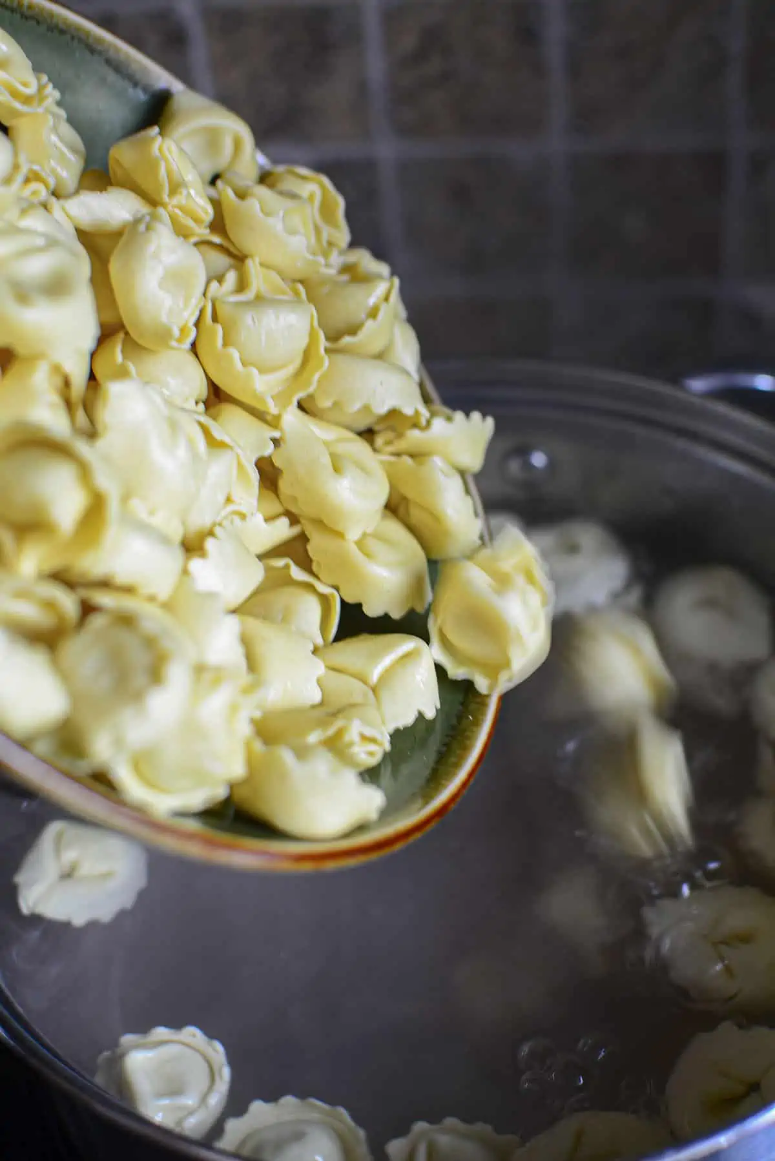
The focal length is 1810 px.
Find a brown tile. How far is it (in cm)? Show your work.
Location: (646, 214)
Opposite edges: (571, 219), (721, 209)
Size in the image = √((721 − 571)² + (219 − 209)²) = 150 px
True size ≈ 4.3 cm
Depth = focal length × true size / size in the image = 1810 × 4.3 / 150 = 51.9 cm
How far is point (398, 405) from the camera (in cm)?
35.0
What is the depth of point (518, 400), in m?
0.43
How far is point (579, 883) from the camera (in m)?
0.37
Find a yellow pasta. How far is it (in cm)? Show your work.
Location: (493, 615)
Opposite edges: (476, 688), (513, 526)
Size in the image = √((513 − 476)² + (688 − 526)²) = 166 px
True size ≈ 3.1 cm
Depth = focal length × true size / size in the image = 1810 × 3.1 / 166 = 33.8 cm
